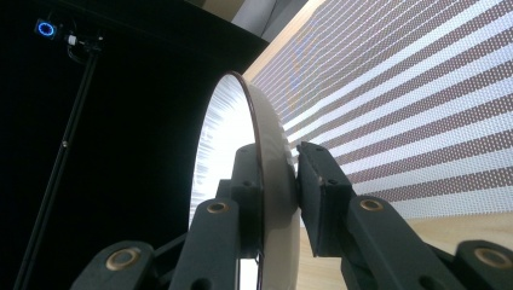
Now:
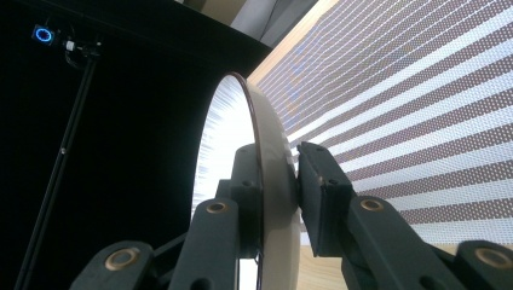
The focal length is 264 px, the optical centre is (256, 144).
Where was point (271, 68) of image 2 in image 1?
[269, 60]
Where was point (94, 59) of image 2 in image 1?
[96, 54]
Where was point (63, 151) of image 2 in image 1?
[65, 144]
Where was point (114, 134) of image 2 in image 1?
[115, 129]
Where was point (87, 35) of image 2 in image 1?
[89, 30]
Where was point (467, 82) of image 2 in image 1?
[449, 66]
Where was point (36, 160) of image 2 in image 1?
[38, 152]
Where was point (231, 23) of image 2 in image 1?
[232, 19]
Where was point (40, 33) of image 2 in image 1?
[42, 27]
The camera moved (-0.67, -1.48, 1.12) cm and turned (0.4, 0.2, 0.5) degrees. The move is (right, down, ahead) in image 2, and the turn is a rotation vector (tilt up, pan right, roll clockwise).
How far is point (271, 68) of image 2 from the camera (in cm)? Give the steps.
Same point in image 1: (269, 60)
Lens distortion: small
Without the rotation = (269, 60) rotated by (-0.4, -0.2, -0.5) degrees = (267, 62)
Disparity in y = 62 - 68 = -6 px, too small to triangulate
Depth ≈ 48.7 cm
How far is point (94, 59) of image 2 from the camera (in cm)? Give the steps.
Same point in image 1: (96, 54)
Lens distortion: small
Without the rotation = (96, 54) rotated by (-0.4, -0.2, -0.5) degrees = (94, 57)
Disparity in y = 57 - 59 = -2 px, too small to triangulate
Depth ≈ 131.8 cm
